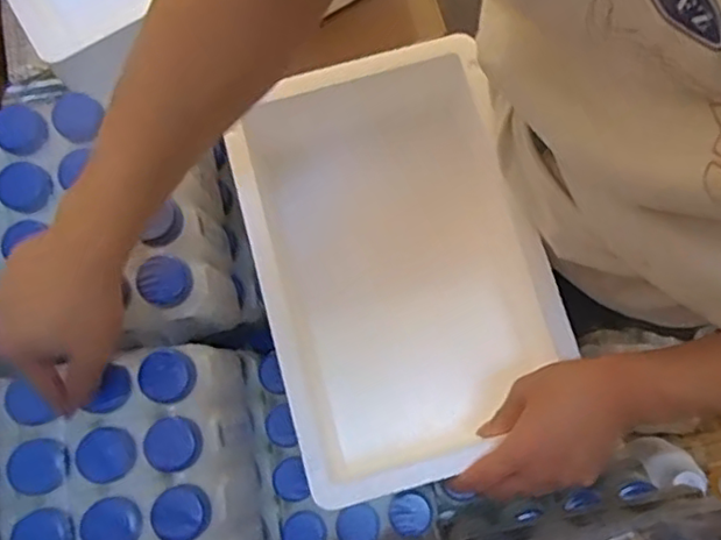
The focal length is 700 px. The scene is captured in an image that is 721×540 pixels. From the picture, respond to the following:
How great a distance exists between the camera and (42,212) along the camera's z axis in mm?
574

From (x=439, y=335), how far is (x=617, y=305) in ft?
0.606

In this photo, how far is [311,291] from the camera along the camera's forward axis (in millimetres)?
698

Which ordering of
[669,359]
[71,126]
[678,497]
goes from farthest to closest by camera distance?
[678,497] → [71,126] → [669,359]

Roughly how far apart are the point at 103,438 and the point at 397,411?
275 mm

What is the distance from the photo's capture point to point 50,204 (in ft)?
1.883

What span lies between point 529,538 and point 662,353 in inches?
8.88

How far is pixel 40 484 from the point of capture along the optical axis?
20.53 inches

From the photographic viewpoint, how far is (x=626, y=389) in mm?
465

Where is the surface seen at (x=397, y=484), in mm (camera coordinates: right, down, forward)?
(28, 160, 523)

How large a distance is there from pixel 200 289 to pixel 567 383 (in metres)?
0.290

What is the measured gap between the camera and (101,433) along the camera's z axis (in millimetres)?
521

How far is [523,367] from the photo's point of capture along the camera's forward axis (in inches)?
25.12

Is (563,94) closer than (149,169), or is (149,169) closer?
(563,94)

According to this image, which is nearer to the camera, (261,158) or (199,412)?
(199,412)

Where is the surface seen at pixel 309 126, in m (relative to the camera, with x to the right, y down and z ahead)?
(-0.047, -0.132, 0.651)

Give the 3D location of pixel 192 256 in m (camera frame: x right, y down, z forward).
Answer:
(-0.144, -0.012, 0.615)

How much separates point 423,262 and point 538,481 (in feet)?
0.839

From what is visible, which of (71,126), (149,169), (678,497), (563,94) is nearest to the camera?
(563,94)

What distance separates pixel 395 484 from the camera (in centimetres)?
52.3

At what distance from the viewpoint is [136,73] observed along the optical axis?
0.377m

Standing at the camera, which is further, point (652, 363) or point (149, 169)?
point (652, 363)

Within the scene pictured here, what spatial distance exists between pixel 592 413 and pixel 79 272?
1.126ft
